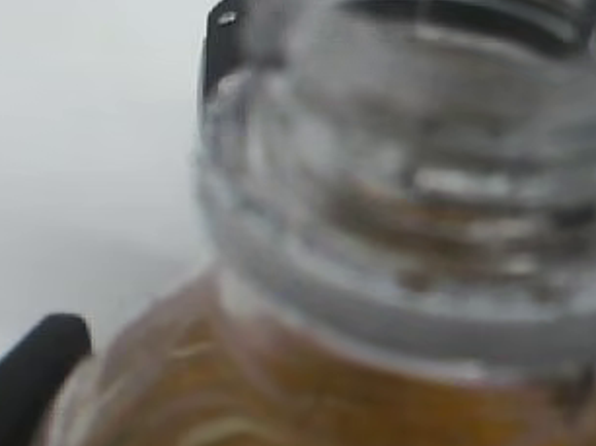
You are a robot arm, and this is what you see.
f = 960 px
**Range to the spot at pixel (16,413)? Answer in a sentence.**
The spot at pixel (16,413) sits about 3.8 in away.

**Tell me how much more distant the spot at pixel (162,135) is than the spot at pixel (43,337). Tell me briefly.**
by 12.8 in

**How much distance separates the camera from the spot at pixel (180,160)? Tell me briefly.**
Close to 16.5 in.

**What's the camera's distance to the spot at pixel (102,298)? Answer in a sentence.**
The camera is 13.1 in from the spot at pixel (102,298).

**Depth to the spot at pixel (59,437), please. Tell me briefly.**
Close to 4.2 in.

